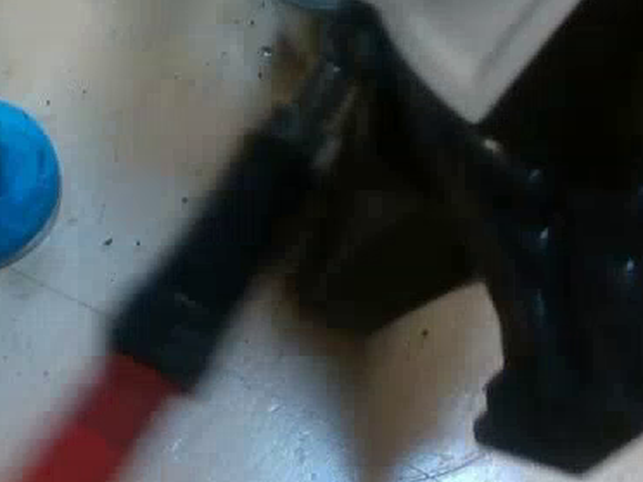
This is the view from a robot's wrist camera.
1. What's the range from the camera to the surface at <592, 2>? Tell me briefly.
The scene depth at the surface at <592, 2> is 15.2 cm.
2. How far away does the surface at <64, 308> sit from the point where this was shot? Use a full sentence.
The surface at <64, 308> appears at a camera distance of 29.0 cm.
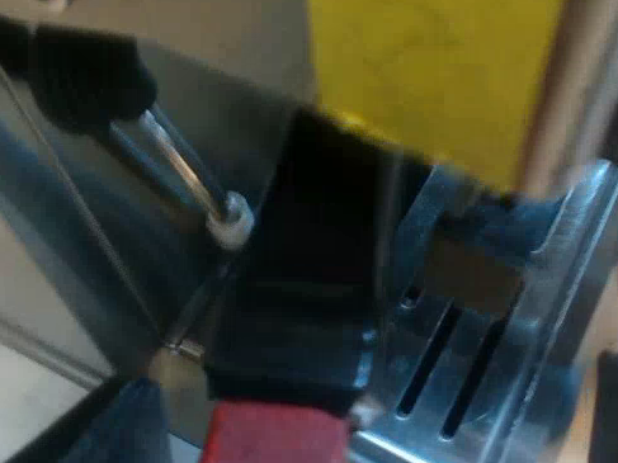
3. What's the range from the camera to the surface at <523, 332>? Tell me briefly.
The scene depth at the surface at <523, 332> is 25.5 cm.
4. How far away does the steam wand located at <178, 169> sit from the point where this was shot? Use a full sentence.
The steam wand located at <178, 169> appears at a camera distance of 22.4 cm.
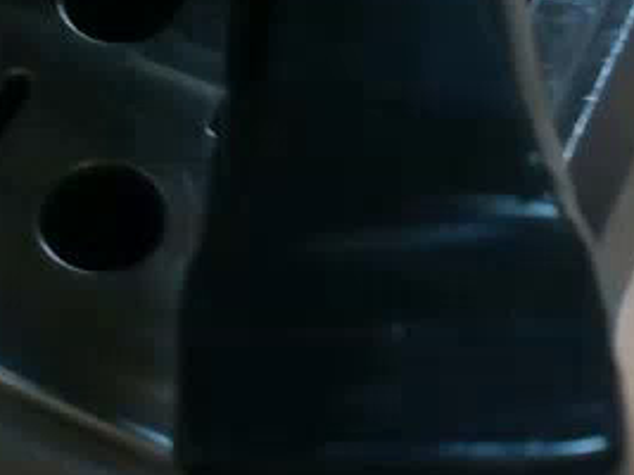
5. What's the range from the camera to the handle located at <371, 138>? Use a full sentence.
The scene depth at the handle located at <371, 138> is 9.5 cm.
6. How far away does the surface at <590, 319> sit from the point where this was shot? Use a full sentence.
The surface at <590, 319> appears at a camera distance of 8.9 cm.
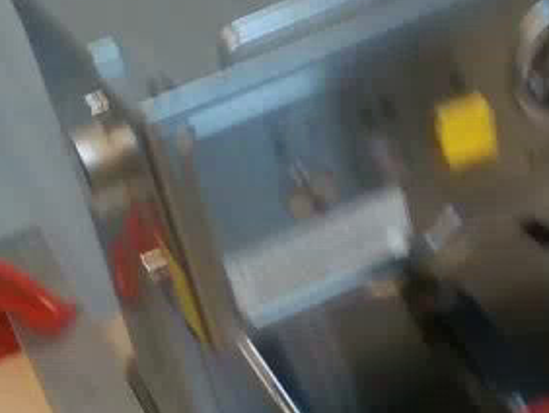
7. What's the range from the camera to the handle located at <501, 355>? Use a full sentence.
The scene depth at the handle located at <501, 355> is 43.1 cm.
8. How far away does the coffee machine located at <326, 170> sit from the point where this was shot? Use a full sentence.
The coffee machine located at <326, 170> appears at a camera distance of 41.0 cm.
